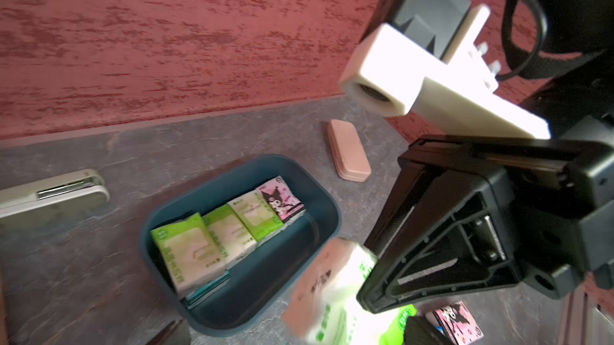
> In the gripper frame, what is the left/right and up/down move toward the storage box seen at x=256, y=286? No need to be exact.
Go 6 centimetres left and 15 centimetres down.
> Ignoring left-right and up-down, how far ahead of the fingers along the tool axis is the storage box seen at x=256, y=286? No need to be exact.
16 centimetres ahead.
